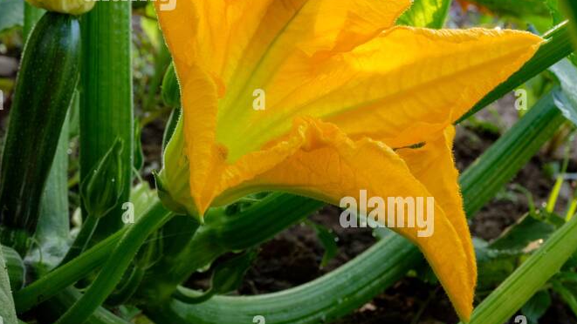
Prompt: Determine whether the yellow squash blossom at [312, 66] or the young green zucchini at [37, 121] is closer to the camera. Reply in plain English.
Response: In this photo, of the yellow squash blossom at [312, 66] and the young green zucchini at [37, 121], the one closer to the camera is the yellow squash blossom.

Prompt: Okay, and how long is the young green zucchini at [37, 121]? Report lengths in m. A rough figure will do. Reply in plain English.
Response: The physical length of the young green zucchini at [37, 121] comes to roughly 0.08 m.

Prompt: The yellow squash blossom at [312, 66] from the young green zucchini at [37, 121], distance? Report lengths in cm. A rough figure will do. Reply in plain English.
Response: A straight line from the yellow squash blossom at [312, 66] to the young green zucchini at [37, 121] would be 12 cm long.

